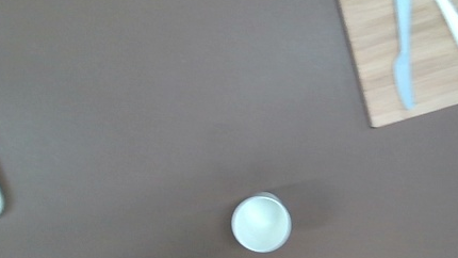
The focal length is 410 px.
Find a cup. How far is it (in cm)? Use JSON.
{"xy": [262, 222], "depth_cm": 57.2}
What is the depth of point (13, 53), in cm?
59.5
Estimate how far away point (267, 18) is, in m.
0.59
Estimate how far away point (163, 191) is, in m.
0.63
